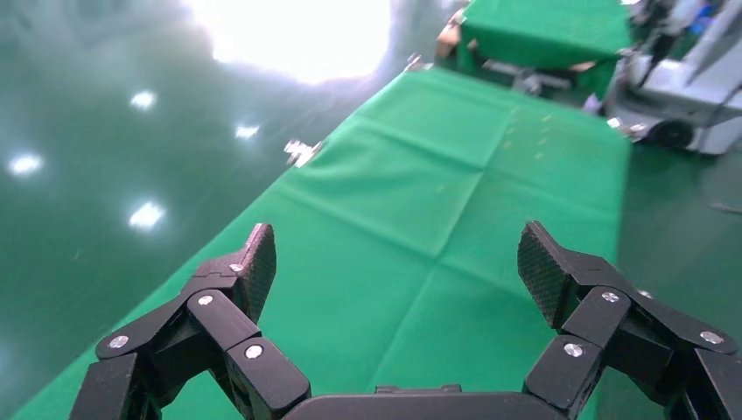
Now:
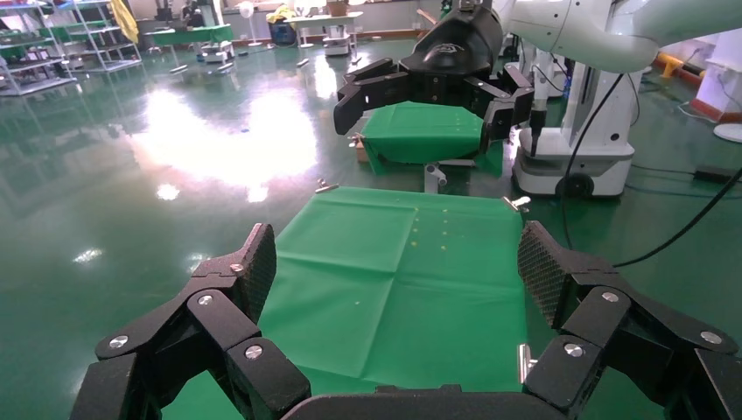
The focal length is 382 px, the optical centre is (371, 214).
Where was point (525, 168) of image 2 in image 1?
[621, 101]
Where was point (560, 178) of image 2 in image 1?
[658, 122]
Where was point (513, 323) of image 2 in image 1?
[601, 247]
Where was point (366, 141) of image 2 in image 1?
[465, 25]
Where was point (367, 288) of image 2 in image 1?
[454, 176]
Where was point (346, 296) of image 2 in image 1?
[431, 179]
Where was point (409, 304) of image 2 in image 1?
[495, 202]
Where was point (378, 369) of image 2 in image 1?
[456, 255]
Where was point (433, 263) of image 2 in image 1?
[525, 169]
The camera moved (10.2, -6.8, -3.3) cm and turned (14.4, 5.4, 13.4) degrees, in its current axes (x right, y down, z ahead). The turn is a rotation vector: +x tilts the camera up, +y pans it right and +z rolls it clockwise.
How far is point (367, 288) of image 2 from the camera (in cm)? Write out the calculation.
In image 1: (454, 176)
Lens distortion: small
Corrected for the turn = (454, 176) rotated by (-14.4, -5.4, -13.4) degrees = (417, 258)
Disparity in x = 417 - 367 = 50 px
Pixels from centre = 417 - 371 = 46 px
Depth = (focal length · move right - pixels from centre · move ahead) / disparity = (382 · 10.2 - 46 · (-3.3)) / 50 = (3896.4 - (-151.8)) / 50 = 4048.2 / 50 = 81.0 cm
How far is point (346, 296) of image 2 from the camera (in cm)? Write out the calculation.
In image 1: (431, 179)
Lens distortion: small
Corrected for the turn = (431, 179) rotated by (-14.4, -5.4, -13.4) degrees = (396, 266)
Disparity in x = 396 - 346 = 50 px
Pixels from centre = 396 - 371 = 25 px
Depth = (focal length · move right - pixels from centre · move ahead) / disparity = (382 · 10.2 - 25 · (-3.3)) / 50 = (3896.4 - (-82.5)) / 50 = 3978.9 / 50 = 79.6 cm
